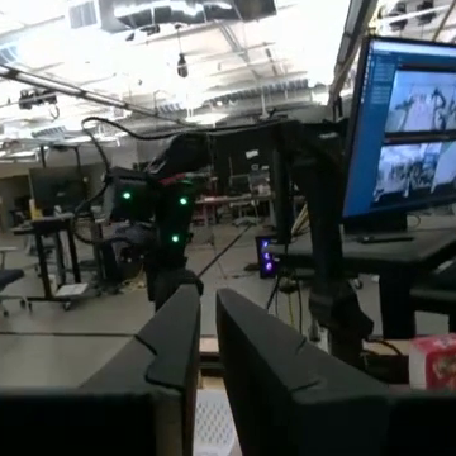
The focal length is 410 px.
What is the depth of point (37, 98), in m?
4.745
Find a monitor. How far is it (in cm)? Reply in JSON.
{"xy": [440, 93], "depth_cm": 85.5}
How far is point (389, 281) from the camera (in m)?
0.864
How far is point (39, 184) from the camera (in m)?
3.462
